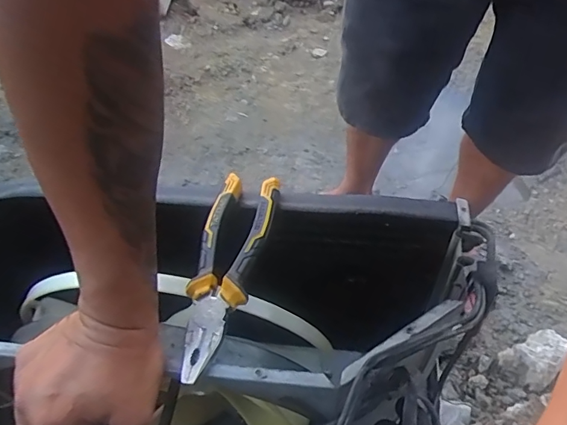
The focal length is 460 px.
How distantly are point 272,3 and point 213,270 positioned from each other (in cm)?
136.5

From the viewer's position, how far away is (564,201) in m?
1.08

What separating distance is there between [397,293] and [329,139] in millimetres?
742

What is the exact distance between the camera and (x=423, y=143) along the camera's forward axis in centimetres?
112.4

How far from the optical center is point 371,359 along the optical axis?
1.104 ft

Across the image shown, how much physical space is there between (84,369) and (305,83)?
3.738 feet

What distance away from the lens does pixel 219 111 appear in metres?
1.27

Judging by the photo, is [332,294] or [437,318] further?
[332,294]

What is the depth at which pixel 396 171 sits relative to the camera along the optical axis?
1.12 metres

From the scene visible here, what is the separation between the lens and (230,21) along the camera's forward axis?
1.49 m

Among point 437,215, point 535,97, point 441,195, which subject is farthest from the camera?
point 441,195

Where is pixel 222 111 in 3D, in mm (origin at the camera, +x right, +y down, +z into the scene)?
(-165, -277, 1272)

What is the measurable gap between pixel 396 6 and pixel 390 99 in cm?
11.8

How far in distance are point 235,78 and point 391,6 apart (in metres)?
0.86

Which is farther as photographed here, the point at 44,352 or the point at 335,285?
the point at 335,285

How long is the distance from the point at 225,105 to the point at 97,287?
3.394 ft

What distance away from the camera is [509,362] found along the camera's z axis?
79.3 centimetres

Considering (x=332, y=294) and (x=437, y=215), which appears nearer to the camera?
(x=437, y=215)

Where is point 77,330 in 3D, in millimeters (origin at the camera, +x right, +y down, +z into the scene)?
(-147, 85, 340)

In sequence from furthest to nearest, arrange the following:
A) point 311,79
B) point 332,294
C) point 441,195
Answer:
point 311,79 → point 441,195 → point 332,294

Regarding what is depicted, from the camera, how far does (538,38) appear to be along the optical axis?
0.53 metres

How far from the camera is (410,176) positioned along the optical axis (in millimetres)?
1128

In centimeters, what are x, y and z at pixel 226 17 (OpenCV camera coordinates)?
(-17.9, -62.6, 149.0)
